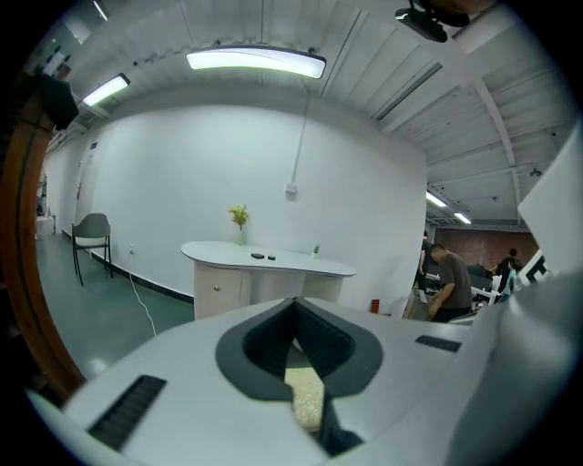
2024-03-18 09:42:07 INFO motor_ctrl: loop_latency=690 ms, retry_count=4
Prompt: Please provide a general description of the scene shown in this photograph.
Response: The photograph shows a wide-angle view of an indoor space with a pale wall, a curved white table bearing a small plant arrangement, and a chair standing to the left. People can be seen in the background on the right, and lights are mounted overhead. Part of a dark gripper occupies the lower centre of the view.

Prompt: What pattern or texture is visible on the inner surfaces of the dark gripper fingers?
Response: Parallel ridges

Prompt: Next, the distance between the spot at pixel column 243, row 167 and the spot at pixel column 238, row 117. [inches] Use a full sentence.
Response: distance from the spot at pixel column 243, row 167 to the spot at pixel column 238, row 117 is roughly 23.6 in

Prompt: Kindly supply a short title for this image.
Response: Gripper View of an Indoor Workspace

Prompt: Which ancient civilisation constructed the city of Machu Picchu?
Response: The Inca civilisation

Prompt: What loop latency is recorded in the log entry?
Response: The recorded loop latency is 690 ms.

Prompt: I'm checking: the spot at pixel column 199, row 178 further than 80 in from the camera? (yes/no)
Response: No.

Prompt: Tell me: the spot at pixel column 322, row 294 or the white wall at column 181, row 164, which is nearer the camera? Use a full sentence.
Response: Between the spot at pixel column 322, row 294 and the white wall at column 181, row 164, the one closer to the camera is the spot at pixel column 322, row 294.

